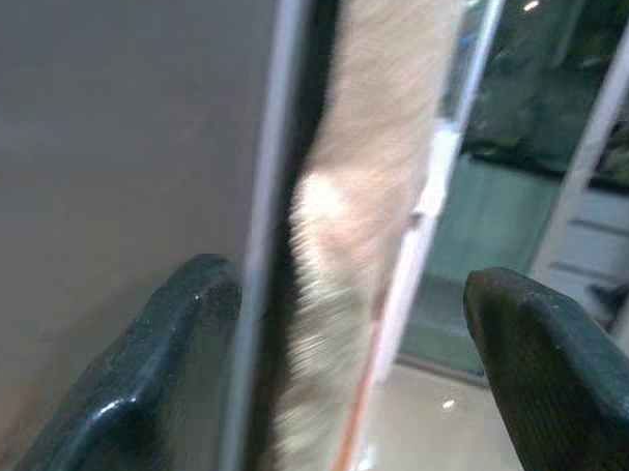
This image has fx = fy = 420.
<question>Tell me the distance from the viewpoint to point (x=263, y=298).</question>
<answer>12.1 cm</answer>
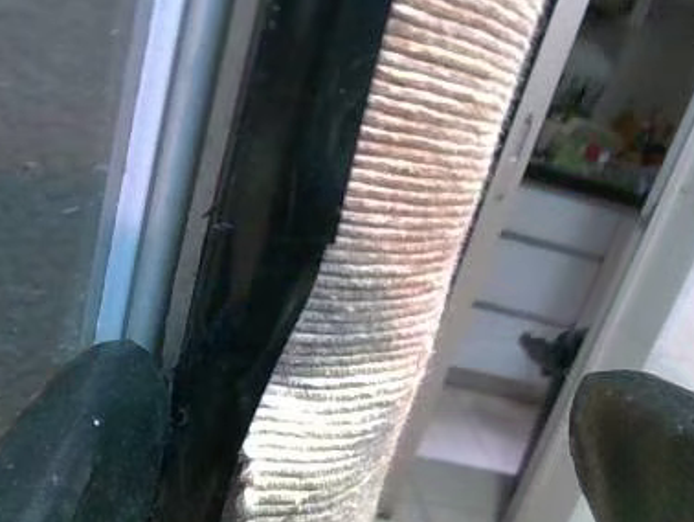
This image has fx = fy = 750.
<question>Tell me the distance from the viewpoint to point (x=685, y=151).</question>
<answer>101.4 cm</answer>
